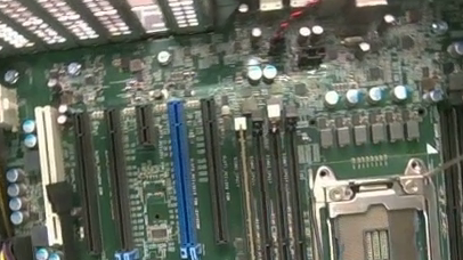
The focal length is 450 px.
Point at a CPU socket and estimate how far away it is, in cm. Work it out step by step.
Pixel: (378, 225)
Endpoints: (314, 249), (439, 239)
Size in pixels = sqrt((439 - 314)^2 + (249 - 239)^2) = 125 px
Actual size: about 7.8 cm
Depth = focal length * actual size / size in pixels = 450 * 7.8 / 125 = 28.1 cm
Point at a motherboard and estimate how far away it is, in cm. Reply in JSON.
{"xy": [256, 171], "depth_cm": 28.2}
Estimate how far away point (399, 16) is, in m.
0.276
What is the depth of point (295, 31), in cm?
27.9
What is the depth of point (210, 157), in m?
0.279
